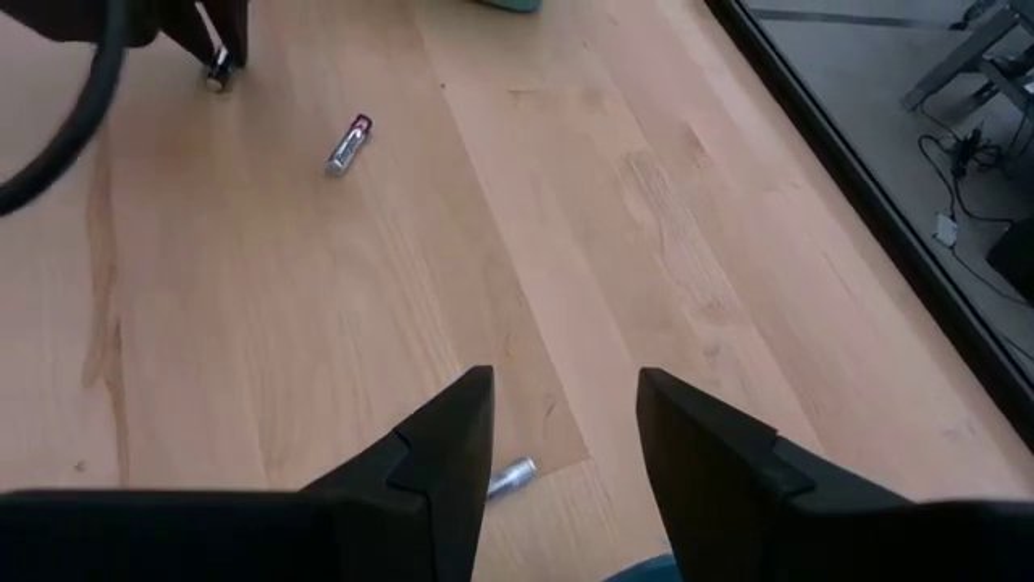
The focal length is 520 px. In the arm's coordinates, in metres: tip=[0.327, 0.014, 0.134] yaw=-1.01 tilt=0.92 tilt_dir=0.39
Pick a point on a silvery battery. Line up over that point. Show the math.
Silvery battery: at (509, 476)
Spot straight below the gripper: (474, 502)
Error right in the picture ≈ 0.016 m
Error up in the picture ≈ 0.012 m
Picture right, in the arm's axes = (cos(yaw), sin(yaw)) = (cos(-1.01), sin(-1.01)) = (0.532, -0.847)
Picture up, in the arm's axes = (-sin(yaw), cos(yaw)) = (0.847, 0.532)
Move = error right × picture right + error up × picture up = 0.016 × (0.532, -0.847) + 0.012 × (0.847, 0.532) = (0.019, -0.007) m
Goal = tip + move = (0.327, 0.014) + (0.019, -0.007) = (0.346, 0.007) m
Length of the move = √(0.019² + (-0.007)²) = 0.02025 m
Lined up before the move (within 0.02 m)? 0.02025 ≥ 0.02, so no
